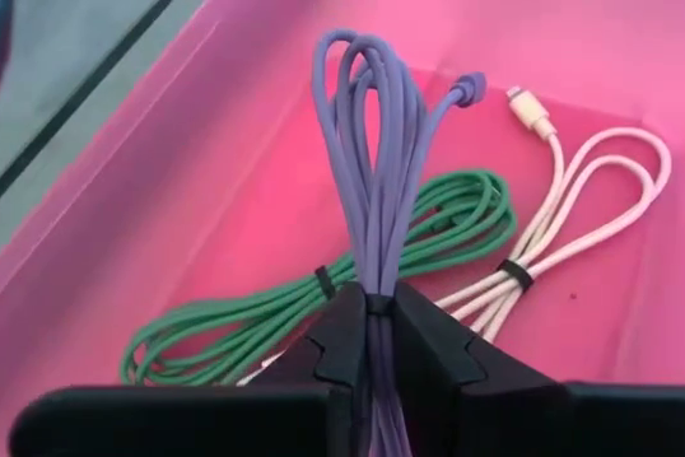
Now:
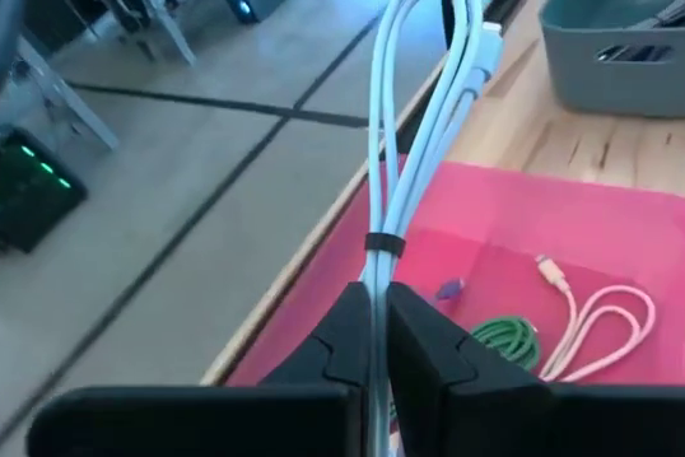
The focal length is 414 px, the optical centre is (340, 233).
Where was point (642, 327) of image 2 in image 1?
[655, 182]
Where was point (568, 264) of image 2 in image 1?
[551, 100]
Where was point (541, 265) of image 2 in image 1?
[515, 101]
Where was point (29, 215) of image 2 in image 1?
out of view
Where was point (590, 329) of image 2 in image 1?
[583, 187]
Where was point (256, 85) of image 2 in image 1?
out of view
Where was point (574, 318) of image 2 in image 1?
[561, 173]
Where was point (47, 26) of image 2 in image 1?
out of view
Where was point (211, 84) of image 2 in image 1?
out of view
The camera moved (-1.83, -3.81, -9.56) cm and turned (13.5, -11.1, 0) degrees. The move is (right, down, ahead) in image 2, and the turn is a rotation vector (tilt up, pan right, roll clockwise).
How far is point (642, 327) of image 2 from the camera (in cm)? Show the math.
Match in image 1: (655, 182)
Lens distortion: small
With the camera's turn undone = (655, 182) rotated by (-13.5, 11.1, 0) degrees = (805, 280)
Disparity in x = 805 - 642 = 163 px
Pixels from centre = 805 - 340 = 465 px
Depth = (focal length · move right - pixels from centre · move ahead) / disparity = (414 · (-1.83) - 465 · (-9.56)) / 163 = (-757.62 - (-4445.4)) / 163 = 3687.78 / 163 = 22.6 cm
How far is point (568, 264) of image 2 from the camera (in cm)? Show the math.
Match in image 1: (551, 100)
Lens distortion: small
With the camera's turn undone = (551, 100) rotated by (-13.5, 11.1, 0) degrees = (650, 192)
Disparity in x = 650 - 568 = 82 px
Pixels from centre = 650 - 340 = 310 px
Depth = (focal length · move right - pixels from centre · move ahead) / disparity = (414 · (-1.83) - 310 · (-9.56)) / 82 = (-757.62 - (-2963.6)) / 82 = 2205.98 / 82 = 26.9 cm
